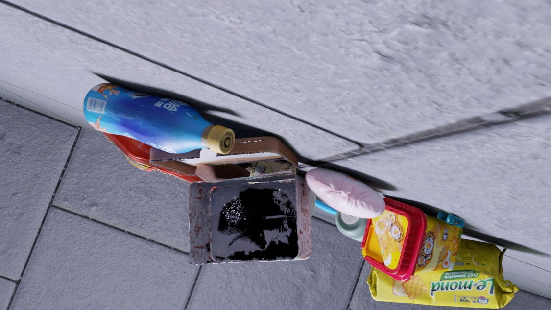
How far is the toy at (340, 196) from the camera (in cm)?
66.4
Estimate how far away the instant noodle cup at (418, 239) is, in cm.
72.4
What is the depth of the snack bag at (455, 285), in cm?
81.2
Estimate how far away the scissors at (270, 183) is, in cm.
83.8
